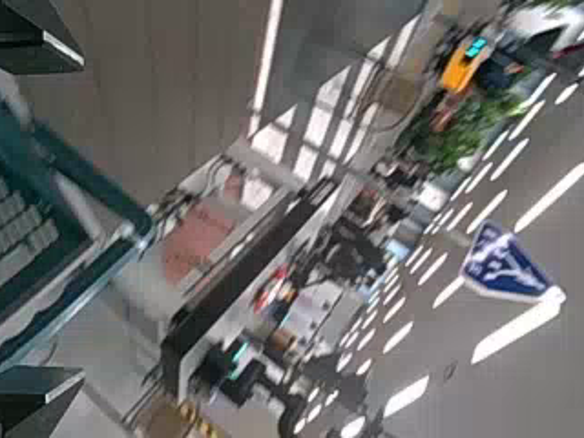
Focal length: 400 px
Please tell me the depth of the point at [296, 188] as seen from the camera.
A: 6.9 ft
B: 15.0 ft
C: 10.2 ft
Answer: A
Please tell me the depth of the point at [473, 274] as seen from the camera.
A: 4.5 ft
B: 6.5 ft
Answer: B
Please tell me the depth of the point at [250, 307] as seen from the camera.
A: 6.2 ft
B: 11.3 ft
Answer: A
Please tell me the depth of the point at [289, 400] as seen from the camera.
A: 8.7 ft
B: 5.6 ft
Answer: B
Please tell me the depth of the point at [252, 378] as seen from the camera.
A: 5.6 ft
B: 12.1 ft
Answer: A
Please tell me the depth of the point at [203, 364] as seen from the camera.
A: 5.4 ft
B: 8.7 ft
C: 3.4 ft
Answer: A
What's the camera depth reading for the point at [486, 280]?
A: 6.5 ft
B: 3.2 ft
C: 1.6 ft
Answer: A
